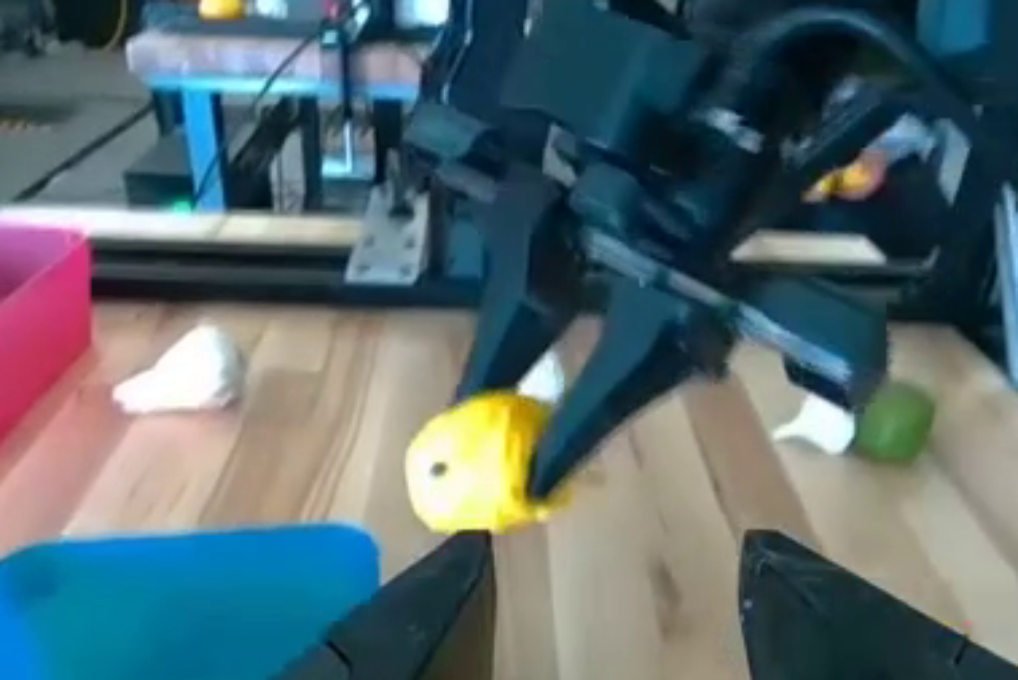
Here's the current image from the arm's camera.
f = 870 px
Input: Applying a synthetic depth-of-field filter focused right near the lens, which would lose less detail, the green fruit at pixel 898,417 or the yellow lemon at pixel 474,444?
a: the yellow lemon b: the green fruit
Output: a
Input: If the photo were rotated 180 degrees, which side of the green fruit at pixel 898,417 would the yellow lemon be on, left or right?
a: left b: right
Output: b
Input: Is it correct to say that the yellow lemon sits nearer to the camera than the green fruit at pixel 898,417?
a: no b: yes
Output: b
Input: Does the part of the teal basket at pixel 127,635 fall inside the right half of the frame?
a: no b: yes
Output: a
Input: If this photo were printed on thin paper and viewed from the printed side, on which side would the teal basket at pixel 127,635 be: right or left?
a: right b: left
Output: b
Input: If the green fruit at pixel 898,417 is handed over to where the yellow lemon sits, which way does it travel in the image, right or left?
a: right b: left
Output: b
